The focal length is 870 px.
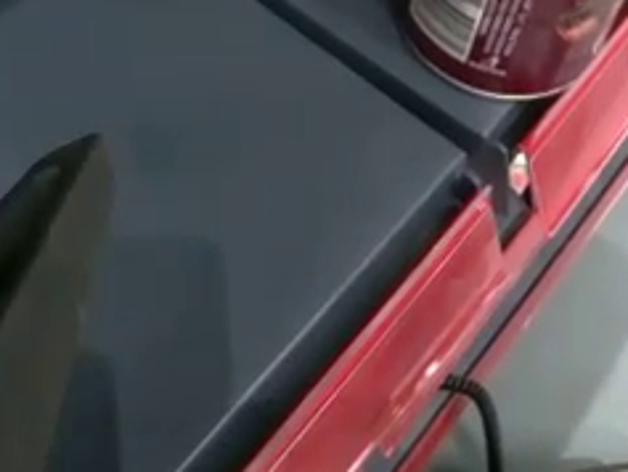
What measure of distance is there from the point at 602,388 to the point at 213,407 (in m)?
1.044

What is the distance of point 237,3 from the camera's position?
0.905ft

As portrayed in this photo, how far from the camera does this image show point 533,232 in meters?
0.280

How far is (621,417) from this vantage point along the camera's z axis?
45.28 inches

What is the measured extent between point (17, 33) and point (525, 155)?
156mm

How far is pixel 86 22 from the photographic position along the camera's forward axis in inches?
10.66

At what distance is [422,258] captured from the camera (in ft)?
0.788

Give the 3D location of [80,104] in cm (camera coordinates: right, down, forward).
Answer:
(-6.6, -3.7, 25.8)

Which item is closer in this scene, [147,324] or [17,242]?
[17,242]

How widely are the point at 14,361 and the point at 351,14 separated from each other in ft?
0.655

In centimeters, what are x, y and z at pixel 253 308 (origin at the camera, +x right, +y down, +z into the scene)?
(-1.5, 1.9, 23.2)

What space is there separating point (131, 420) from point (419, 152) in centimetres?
10.7

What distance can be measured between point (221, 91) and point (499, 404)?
37.76 inches

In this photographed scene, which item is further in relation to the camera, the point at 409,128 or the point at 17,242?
the point at 409,128

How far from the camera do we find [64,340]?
11.3 centimetres

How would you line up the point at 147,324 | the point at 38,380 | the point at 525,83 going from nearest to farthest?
the point at 38,380
the point at 147,324
the point at 525,83

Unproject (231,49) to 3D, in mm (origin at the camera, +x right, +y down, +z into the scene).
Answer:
(-24, -56, 269)

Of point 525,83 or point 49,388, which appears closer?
point 49,388

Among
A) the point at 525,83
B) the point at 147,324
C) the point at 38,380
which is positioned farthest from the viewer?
the point at 525,83

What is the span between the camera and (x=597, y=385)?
1167 millimetres

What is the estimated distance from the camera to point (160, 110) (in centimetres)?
25.8

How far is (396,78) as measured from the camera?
0.871 ft

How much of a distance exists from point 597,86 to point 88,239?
202 millimetres
